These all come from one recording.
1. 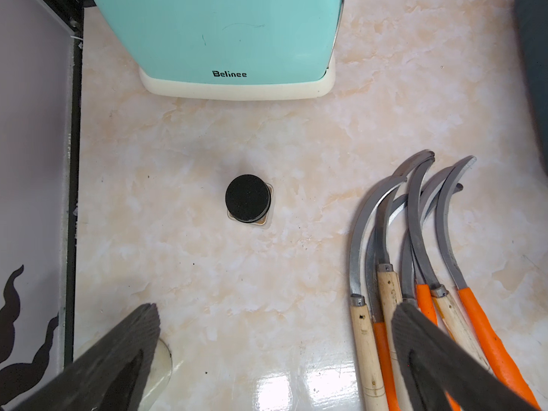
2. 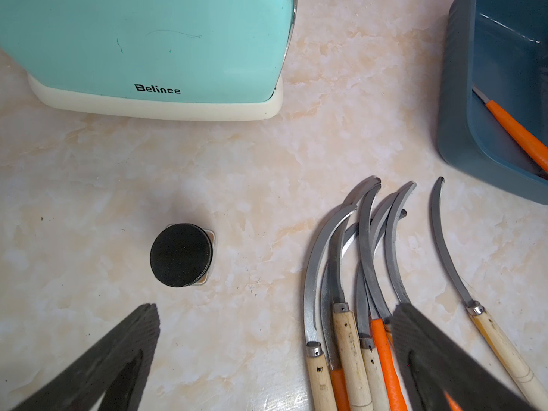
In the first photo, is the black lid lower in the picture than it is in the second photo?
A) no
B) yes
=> A
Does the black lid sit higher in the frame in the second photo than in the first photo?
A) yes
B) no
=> B
